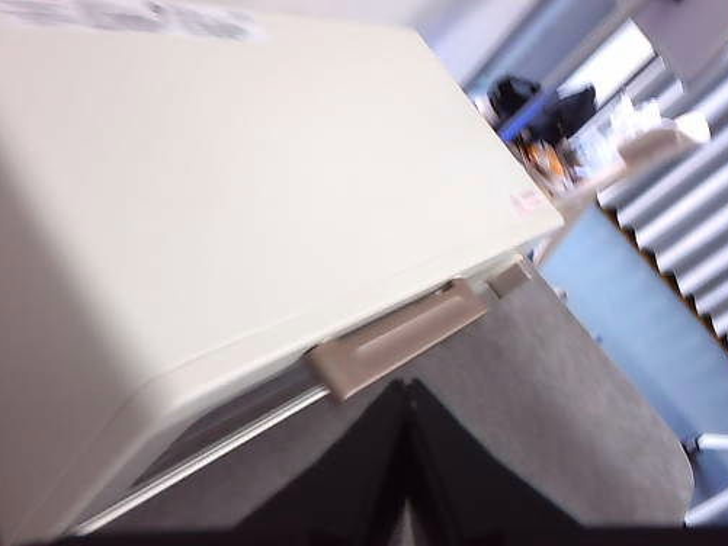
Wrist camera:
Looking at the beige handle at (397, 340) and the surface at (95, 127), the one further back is the beige handle at (397, 340).
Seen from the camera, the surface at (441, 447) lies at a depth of 98 millimetres.
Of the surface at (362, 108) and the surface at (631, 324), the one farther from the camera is the surface at (631, 324).
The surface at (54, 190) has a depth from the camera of 251 millimetres.
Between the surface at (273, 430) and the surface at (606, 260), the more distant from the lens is the surface at (606, 260).
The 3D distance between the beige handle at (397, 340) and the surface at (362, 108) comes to 166 millimetres.
